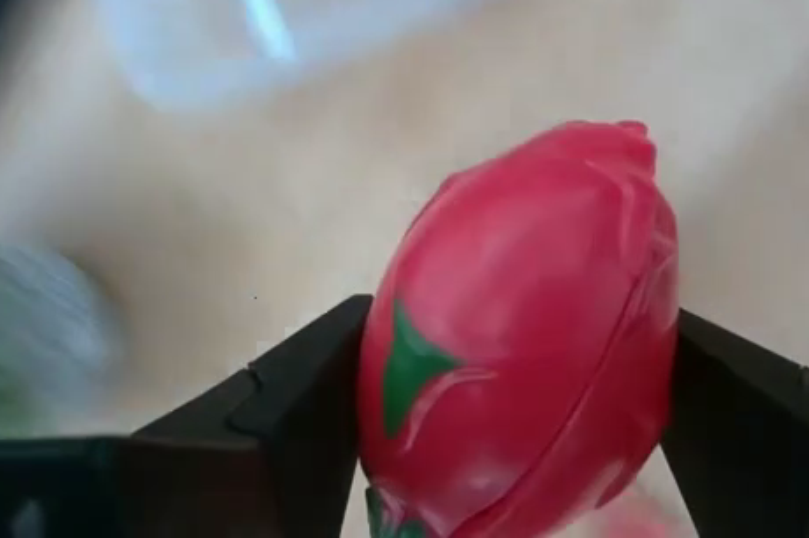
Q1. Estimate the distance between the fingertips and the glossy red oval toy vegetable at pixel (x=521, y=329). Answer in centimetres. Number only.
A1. 3.8

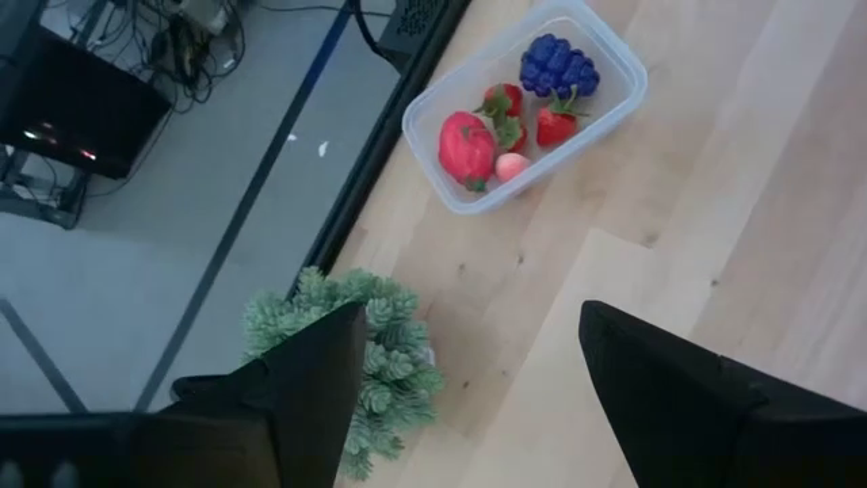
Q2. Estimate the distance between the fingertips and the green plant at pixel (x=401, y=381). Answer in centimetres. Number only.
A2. 19.3

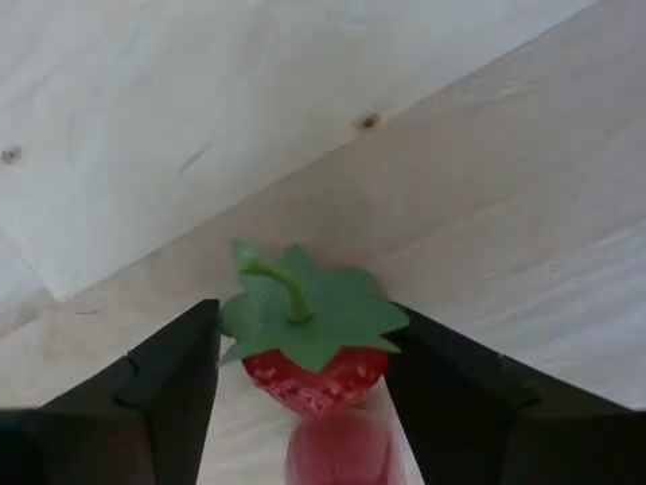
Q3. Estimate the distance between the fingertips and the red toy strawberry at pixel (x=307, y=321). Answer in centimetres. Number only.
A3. 1.9

